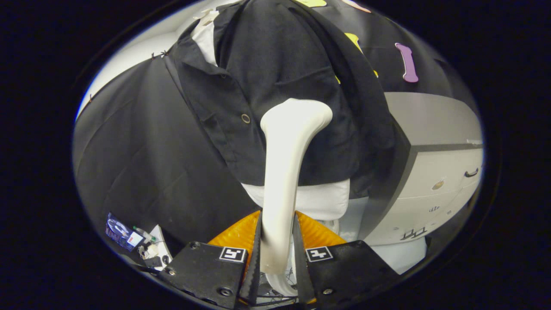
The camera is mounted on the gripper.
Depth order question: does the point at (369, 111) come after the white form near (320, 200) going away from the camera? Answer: no
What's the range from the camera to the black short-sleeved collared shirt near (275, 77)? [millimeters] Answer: ~187 millimeters
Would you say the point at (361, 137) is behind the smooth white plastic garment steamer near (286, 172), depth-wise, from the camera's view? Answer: yes
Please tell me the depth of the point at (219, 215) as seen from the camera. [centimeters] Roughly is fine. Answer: ~110 centimeters
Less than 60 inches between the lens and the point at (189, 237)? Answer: yes
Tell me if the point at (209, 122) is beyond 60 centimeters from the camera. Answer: no
